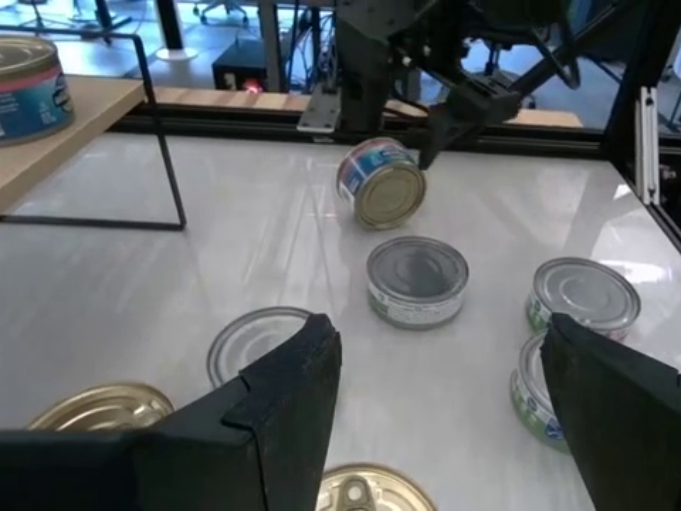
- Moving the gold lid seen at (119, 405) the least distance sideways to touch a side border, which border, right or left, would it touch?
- Left
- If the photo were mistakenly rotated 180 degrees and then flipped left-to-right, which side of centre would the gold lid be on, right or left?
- Left
